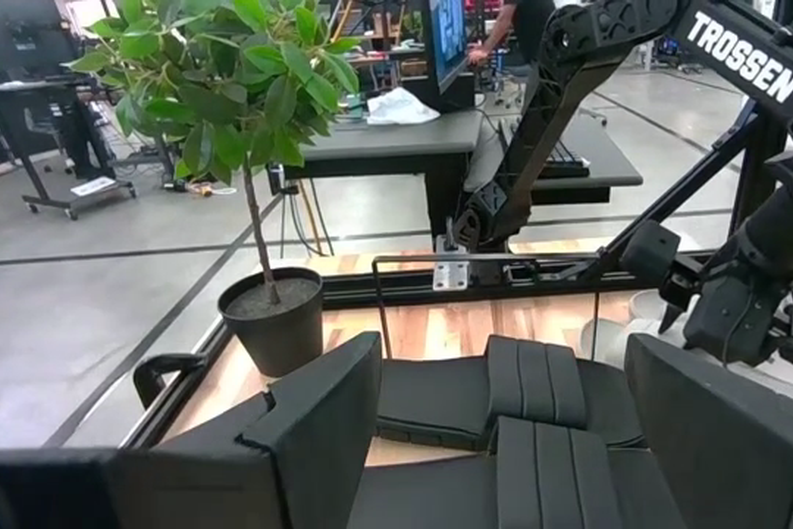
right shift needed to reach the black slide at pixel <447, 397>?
no
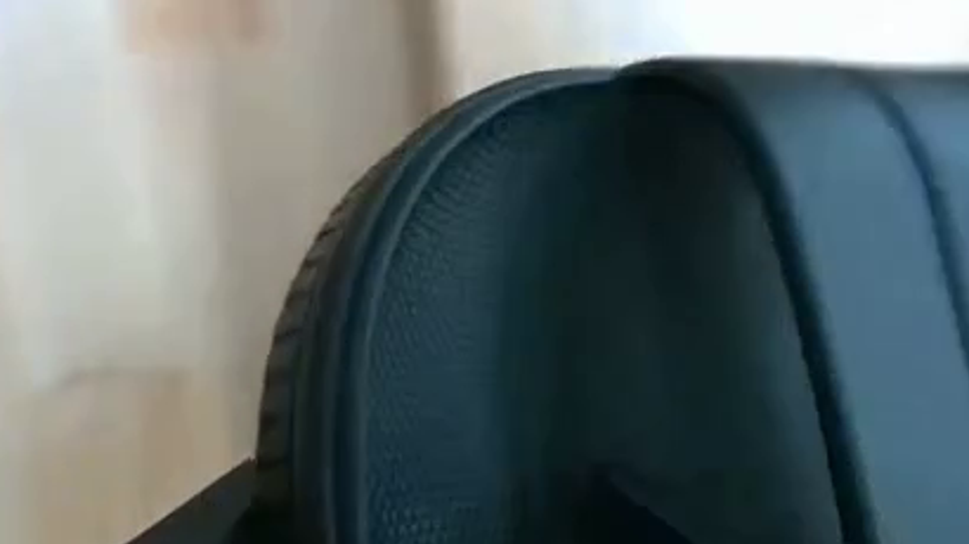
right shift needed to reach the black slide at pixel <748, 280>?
yes
